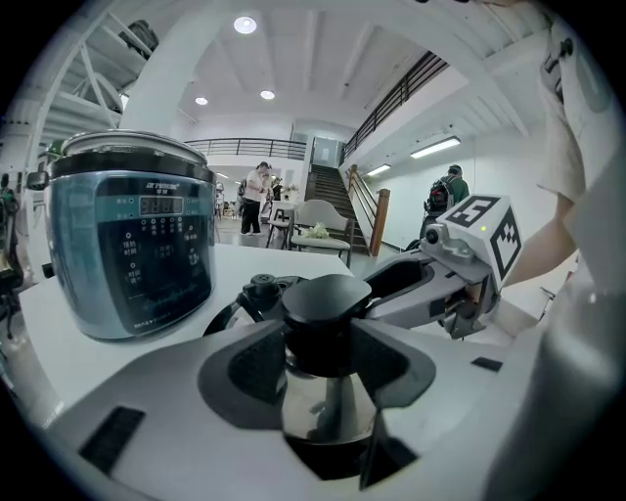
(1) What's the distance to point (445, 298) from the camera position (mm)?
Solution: 96 millimeters
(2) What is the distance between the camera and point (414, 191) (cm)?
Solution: 312.6 centimeters
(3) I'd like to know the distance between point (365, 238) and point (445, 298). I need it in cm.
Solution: 320.2 centimeters
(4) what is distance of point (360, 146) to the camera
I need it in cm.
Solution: 349.2 centimeters
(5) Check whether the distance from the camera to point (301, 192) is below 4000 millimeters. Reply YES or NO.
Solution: YES
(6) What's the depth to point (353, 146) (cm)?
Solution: 447.4 centimeters
